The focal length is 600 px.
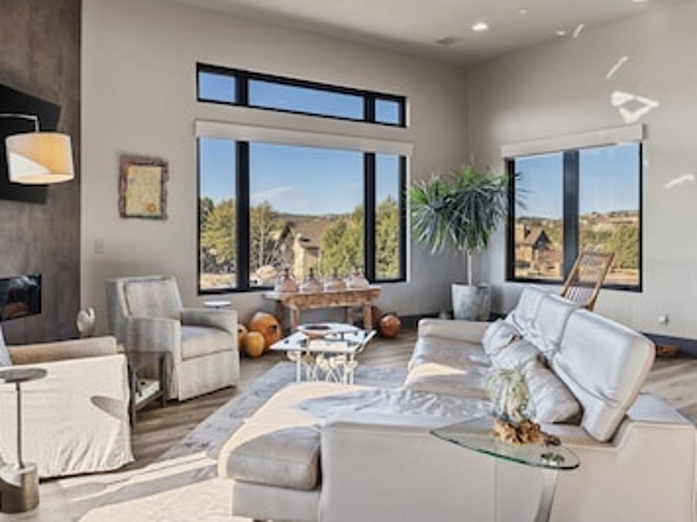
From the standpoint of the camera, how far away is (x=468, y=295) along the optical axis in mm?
7567

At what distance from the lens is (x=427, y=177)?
819 centimetres

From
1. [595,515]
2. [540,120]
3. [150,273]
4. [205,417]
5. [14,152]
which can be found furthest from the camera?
[540,120]

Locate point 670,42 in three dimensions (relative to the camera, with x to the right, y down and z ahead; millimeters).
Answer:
(3323, -2298, 6480)

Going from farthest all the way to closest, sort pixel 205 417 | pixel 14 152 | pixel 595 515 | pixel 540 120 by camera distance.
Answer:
pixel 540 120
pixel 205 417
pixel 14 152
pixel 595 515

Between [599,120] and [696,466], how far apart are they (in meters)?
5.67

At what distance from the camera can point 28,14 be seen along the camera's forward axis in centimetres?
459

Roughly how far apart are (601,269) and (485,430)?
5073 millimetres

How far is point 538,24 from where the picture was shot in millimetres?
6889

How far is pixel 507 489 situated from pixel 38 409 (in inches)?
91.0

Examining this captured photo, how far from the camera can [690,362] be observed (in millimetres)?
6287

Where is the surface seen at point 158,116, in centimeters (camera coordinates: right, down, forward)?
(-195, -147, 585)

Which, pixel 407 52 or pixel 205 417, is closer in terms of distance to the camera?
pixel 205 417

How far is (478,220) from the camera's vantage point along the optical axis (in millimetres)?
7548

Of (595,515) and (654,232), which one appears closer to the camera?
(595,515)

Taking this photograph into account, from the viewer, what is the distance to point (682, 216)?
6520 millimetres

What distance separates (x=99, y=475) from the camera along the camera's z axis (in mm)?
3116

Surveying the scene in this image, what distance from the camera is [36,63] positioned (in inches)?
186

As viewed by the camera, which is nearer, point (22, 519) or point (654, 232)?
point (22, 519)

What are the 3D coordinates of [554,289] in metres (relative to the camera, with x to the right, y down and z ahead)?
(2.49, 0.33, 7.62)

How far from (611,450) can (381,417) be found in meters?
0.84

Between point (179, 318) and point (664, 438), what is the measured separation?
383cm

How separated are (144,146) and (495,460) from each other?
4.71 m
